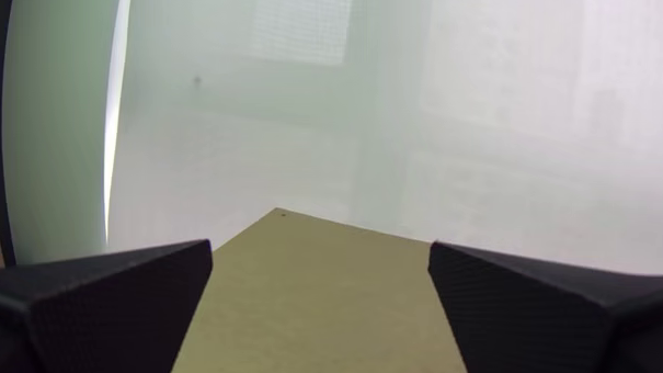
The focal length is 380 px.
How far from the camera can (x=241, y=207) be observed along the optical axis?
25.89 inches

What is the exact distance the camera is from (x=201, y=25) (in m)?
0.604

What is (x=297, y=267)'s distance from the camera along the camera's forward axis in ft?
1.437

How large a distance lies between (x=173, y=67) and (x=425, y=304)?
22.82 inches

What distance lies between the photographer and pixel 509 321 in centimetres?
6.9

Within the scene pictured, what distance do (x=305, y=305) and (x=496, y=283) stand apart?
1.018ft

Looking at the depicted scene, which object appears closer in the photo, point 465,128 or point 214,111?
point 465,128

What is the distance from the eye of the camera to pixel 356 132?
583mm

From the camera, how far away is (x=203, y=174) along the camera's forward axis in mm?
664

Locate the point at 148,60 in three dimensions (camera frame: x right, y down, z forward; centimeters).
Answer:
(-35.6, -23.9, 64.6)

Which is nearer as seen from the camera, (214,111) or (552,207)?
(552,207)

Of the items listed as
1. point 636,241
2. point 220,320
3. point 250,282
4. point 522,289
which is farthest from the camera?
point 636,241

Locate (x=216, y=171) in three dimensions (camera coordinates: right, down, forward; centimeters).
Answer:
(-20.5, -2.5, 65.6)

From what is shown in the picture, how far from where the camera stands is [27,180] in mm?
843

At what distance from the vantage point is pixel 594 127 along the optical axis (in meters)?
0.491

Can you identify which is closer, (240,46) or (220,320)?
(220,320)

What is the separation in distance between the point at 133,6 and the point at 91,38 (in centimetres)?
14.5

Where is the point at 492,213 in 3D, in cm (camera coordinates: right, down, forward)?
(25.2, 4.6, 55.8)

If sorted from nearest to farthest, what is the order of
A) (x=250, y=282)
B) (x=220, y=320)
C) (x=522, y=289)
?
(x=522, y=289), (x=220, y=320), (x=250, y=282)

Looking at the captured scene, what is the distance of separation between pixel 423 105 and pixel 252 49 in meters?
0.293

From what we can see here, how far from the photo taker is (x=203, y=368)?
0.828 feet

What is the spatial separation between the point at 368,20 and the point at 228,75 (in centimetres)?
25.4

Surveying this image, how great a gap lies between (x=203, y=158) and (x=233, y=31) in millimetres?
233
